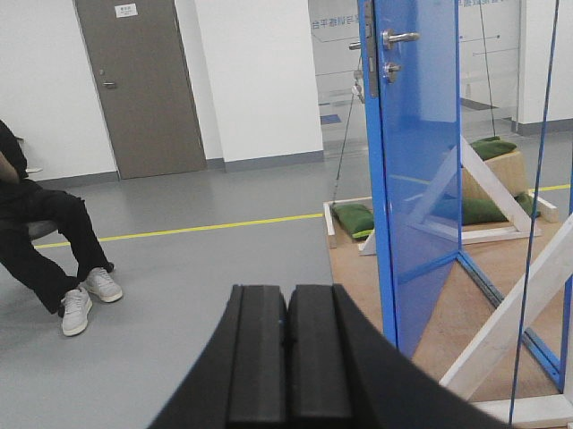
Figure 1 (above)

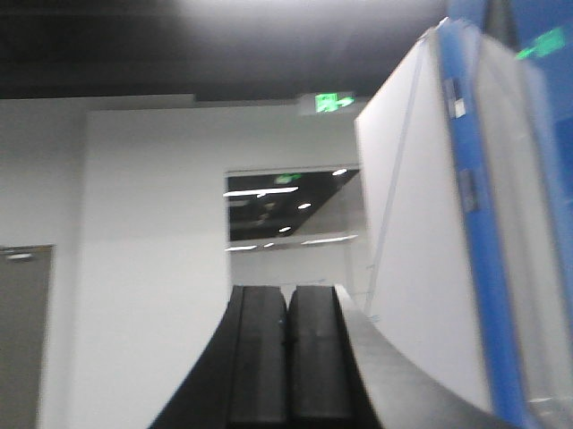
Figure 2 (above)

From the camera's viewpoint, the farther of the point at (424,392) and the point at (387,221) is the point at (387,221).
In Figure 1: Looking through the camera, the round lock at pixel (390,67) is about 1.1 m away.
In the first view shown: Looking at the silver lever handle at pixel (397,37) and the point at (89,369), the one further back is the point at (89,369).
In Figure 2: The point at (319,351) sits 0.1 m from the camera.
